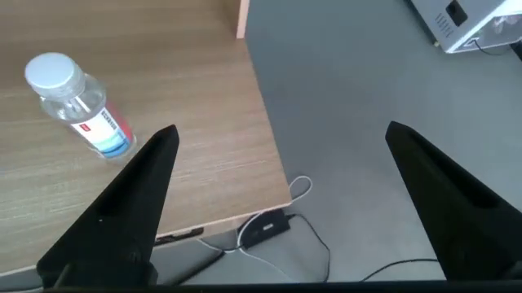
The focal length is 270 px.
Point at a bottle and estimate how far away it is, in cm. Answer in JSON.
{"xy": [73, 97], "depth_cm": 24.4}
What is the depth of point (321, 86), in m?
1.36
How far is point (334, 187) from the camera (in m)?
1.21
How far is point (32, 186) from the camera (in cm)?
36.5
